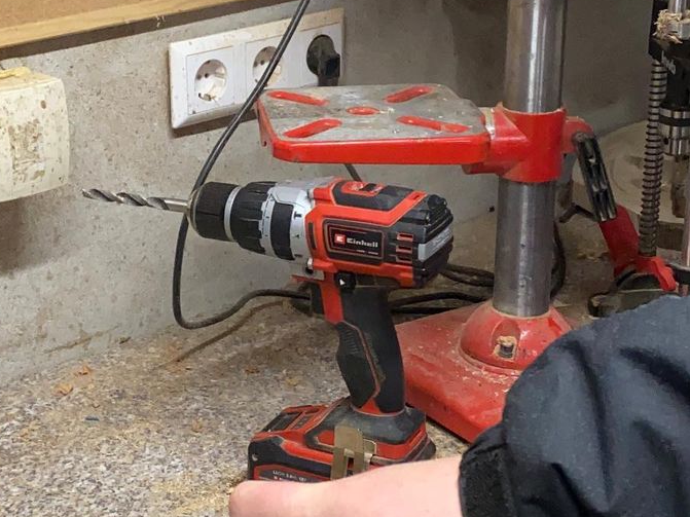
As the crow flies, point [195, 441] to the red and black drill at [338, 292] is 0.17 meters.
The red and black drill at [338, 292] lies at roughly 1.42 meters from the camera.
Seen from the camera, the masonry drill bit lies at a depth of 1.53 meters.
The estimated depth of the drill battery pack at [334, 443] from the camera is 1.42 meters.
